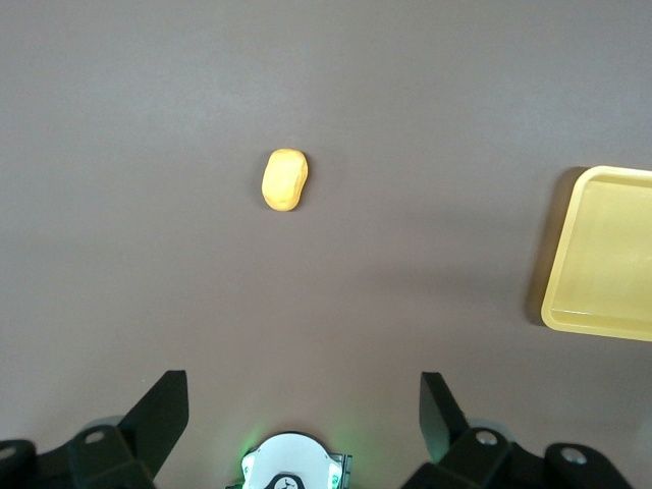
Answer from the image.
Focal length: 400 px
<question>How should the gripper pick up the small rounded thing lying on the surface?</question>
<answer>Gently, across its narrower sides</answer>
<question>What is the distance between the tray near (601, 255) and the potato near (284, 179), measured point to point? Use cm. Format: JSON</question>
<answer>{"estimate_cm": 50.7}</answer>
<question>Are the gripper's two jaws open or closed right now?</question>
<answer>Open</answer>
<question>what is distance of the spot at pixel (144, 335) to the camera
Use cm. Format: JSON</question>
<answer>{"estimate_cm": 70.3}</answer>
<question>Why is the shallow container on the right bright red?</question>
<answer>It isn't red; it's pale yellow</answer>
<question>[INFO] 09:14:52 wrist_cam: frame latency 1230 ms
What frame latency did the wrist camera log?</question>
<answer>The wrist camera logged a frame latency of 1230 ms.</answer>
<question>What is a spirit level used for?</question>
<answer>It is used to check whether a surface is perfectly horizontal or vertical.</answer>
